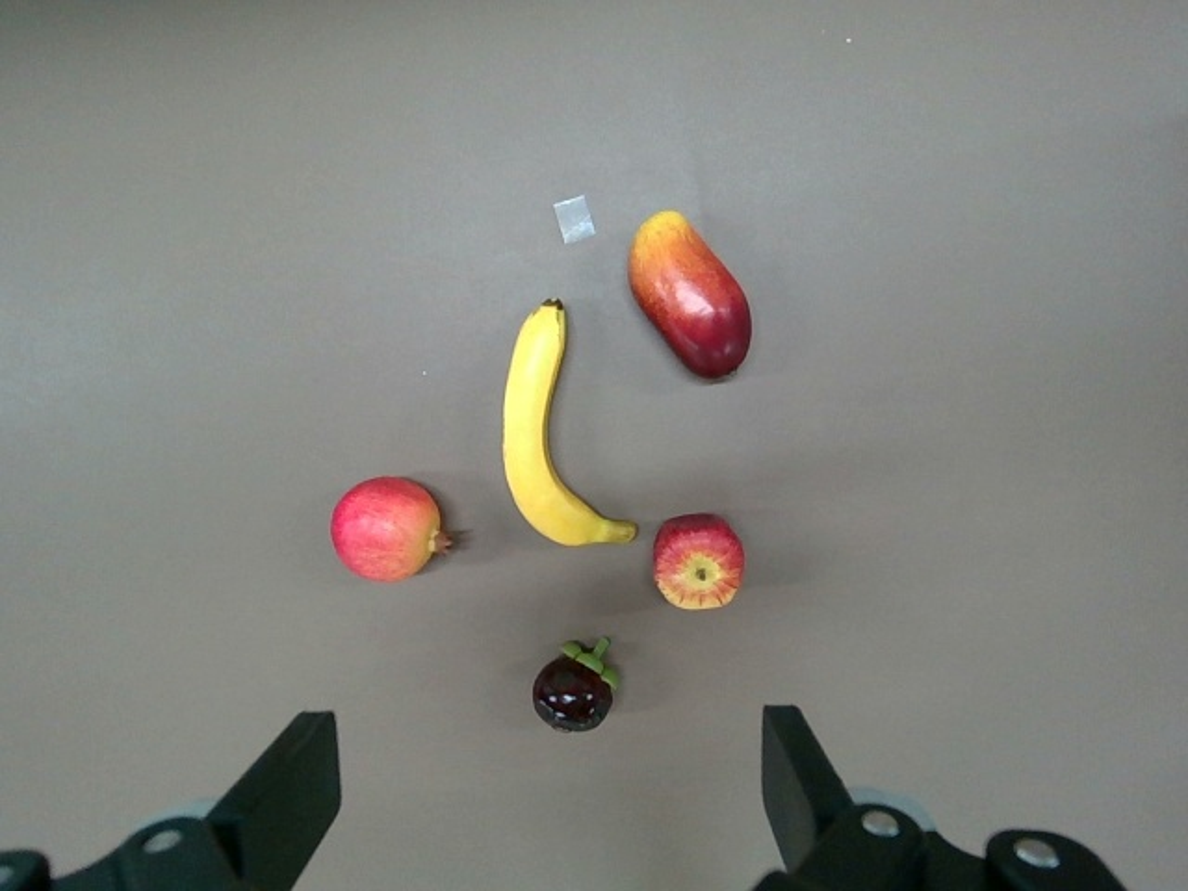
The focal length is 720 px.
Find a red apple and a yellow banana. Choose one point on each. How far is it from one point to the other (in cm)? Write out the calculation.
Red apple: at (698, 561), depth ~ 50.5 cm
Yellow banana: at (559, 515), depth ~ 53.4 cm
Gap across the image ~ 10.4 cm
Depth gap = 53.4 - 50.5 = 2.9 cm
Distance = sqrt(gap across the image**2 + depth gap**2) = sqrt(10.4**2 + 2.9**2) = 10.8 cm
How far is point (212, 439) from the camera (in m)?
0.569
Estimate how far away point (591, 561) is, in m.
0.572
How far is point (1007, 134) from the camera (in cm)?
50.6
